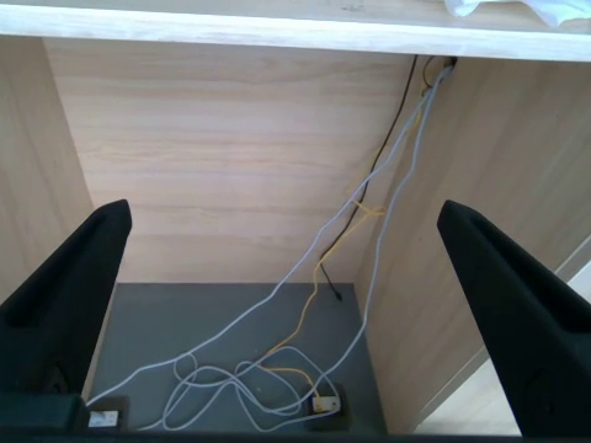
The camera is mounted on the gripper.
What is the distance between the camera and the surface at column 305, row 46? About 29.2 cm
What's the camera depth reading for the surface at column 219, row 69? About 81.0 cm
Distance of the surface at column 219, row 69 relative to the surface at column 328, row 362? About 78.5 cm
